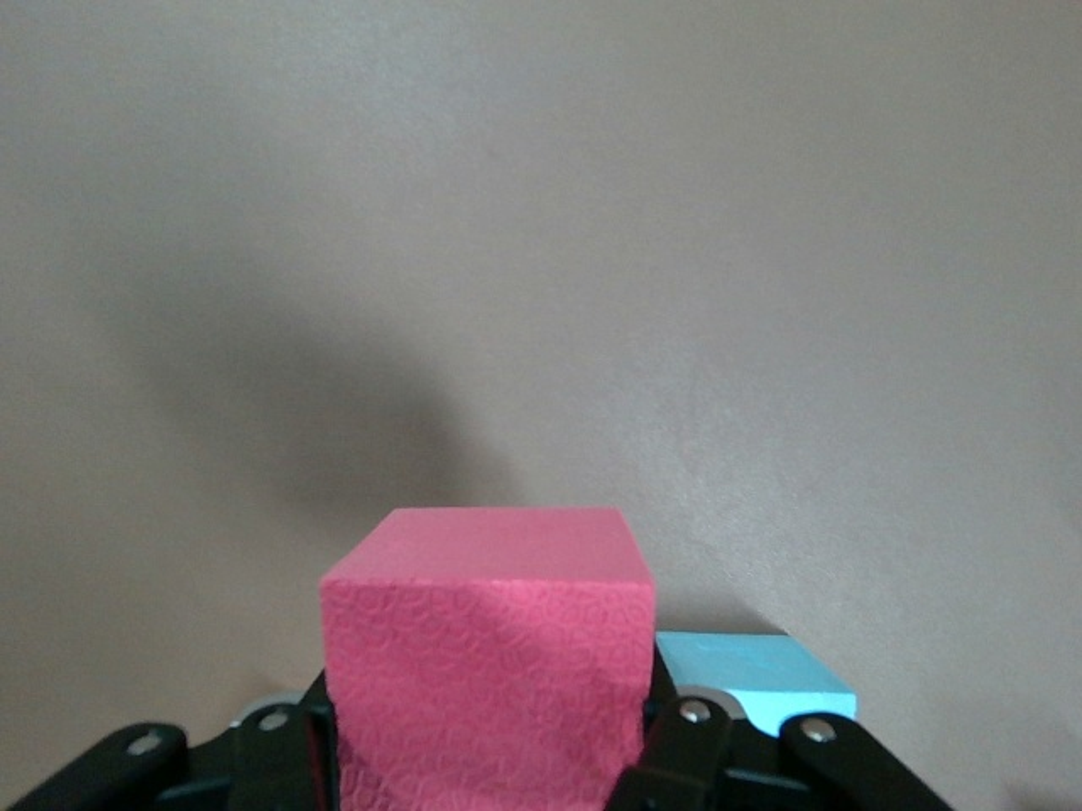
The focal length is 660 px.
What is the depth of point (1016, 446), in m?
0.290
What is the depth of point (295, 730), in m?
0.109
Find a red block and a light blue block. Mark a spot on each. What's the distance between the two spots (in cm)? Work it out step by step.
Red block: at (491, 632), depth ≈ 11.2 cm
Light blue block: at (771, 674), depth ≈ 24.3 cm
Difference across the image ≈ 11.2 cm
Depth difference = 24.3 − 11.2 = 13.1 cm
Straight-line distance = √(difference across the image² + depth difference²) = √(11.2² + 13.1²) = 17.2 cm
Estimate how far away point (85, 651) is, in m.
0.276
